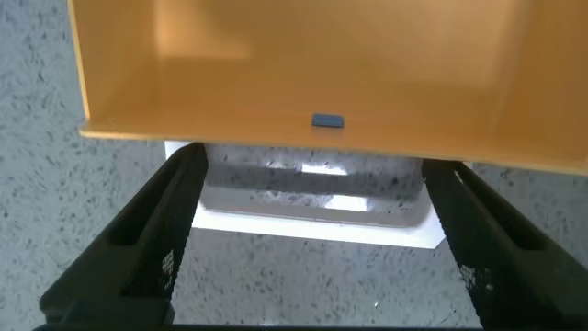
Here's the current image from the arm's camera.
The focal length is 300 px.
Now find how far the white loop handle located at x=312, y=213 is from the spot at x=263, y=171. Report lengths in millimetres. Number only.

42

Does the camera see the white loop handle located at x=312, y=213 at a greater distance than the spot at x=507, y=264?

Yes

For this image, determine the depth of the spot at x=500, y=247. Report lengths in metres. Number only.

0.076

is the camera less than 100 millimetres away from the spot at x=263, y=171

No

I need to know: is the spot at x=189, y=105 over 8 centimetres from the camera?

Yes

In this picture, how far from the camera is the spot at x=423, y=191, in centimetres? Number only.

18.5

